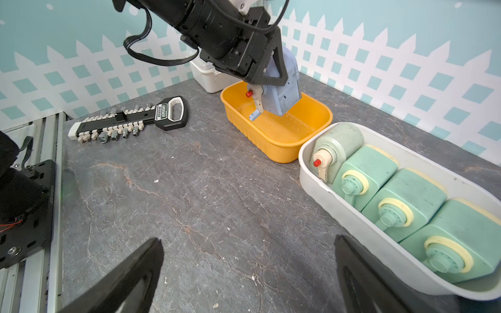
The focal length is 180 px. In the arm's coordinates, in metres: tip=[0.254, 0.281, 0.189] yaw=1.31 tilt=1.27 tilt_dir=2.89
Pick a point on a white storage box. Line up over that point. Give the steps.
White storage box: pixel (404, 271)
Spot straight below the gripper: (251, 304)
Gap right in the picture ≈ 0.188 m
Gap up in the picture ≈ 0.027 m
Picture right, in the arm's axes = (cos(yaw), sin(yaw)) = (cos(1.31), sin(1.31)) = (0.258, 0.966)
Picture up, in the arm's axes = (-sin(yaw), cos(yaw)) = (-0.966, 0.258)
Move = gap right × picture right + gap up × picture up = 0.188 × (0.258, 0.966) + 0.027 × (-0.966, 0.258) = (0.022, 0.189) m
Goal = tip + move = (0.254, 0.281) + (0.022, 0.189) = (0.276, 0.470) m
Length of the move = √(0.022² + 0.189²) = 0.190 m
Lined up before the move (within 0.02 m)? 0.190 ≥ 0.02, so no
